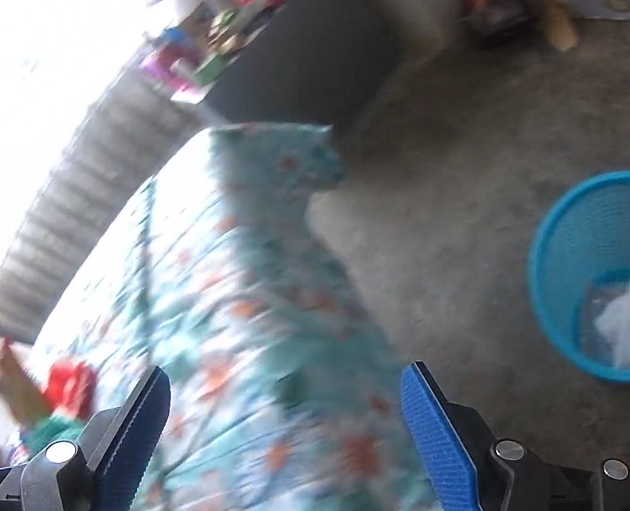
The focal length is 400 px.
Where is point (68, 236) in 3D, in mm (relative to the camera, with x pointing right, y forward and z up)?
(-1535, 2132, 136)

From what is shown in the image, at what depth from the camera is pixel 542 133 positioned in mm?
710

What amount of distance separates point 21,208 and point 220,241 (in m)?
2.31

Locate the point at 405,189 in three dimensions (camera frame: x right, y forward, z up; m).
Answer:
(0.210, 0.895, 0.155)

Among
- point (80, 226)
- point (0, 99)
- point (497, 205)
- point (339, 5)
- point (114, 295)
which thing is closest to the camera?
point (114, 295)

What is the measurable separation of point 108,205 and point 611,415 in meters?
2.50

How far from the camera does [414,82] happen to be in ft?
3.47

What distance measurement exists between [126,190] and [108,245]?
1.93 meters

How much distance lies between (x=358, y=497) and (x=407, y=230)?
2.315 ft

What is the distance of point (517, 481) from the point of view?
2.44 inches

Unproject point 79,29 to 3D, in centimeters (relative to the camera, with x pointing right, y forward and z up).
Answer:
(-125.8, 162.6, 126.9)

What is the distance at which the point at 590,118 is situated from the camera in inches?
25.21

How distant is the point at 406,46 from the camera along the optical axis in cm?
114.8

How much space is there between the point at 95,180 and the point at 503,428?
2.34 m

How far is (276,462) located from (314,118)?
40.39 inches

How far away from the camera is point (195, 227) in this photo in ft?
1.21

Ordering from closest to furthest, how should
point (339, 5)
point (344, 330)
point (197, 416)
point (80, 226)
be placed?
point (197, 416) → point (344, 330) → point (339, 5) → point (80, 226)

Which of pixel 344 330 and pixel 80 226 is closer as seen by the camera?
pixel 344 330

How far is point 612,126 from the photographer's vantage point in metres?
0.60

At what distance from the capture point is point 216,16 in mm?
1107

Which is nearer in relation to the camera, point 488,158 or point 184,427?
point 184,427

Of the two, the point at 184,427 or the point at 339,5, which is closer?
the point at 184,427

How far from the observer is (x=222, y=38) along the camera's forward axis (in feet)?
3.14
